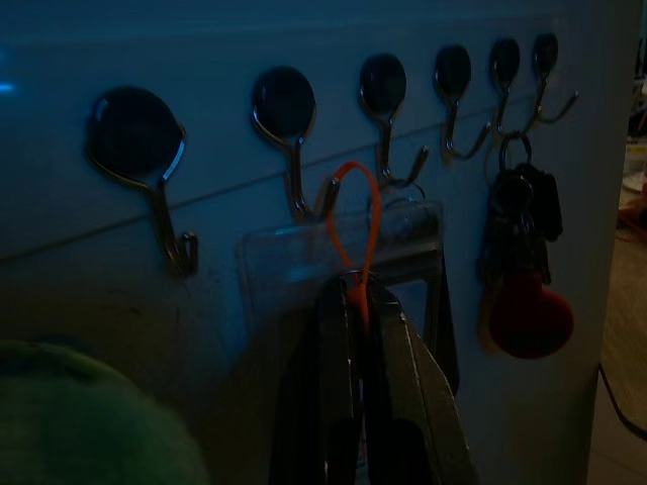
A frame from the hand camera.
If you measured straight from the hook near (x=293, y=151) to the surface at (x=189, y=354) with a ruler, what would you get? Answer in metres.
0.065 metres

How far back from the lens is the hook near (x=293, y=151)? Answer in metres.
0.117 metres

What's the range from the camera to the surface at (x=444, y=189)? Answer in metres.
0.176 metres

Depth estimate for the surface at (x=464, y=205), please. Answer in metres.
0.192 metres

